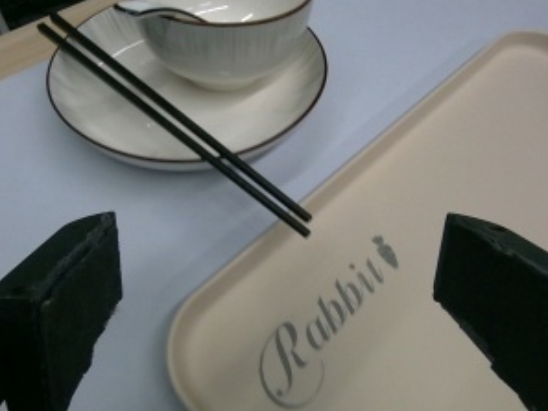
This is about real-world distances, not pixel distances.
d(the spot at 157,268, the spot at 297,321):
0.079 meters.
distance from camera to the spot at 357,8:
0.371 meters.
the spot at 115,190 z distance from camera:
0.236 meters.
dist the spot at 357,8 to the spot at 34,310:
0.385 meters.
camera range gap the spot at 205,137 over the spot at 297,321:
0.030 meters.
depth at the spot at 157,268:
0.211 meters.
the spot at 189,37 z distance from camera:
0.215 meters.
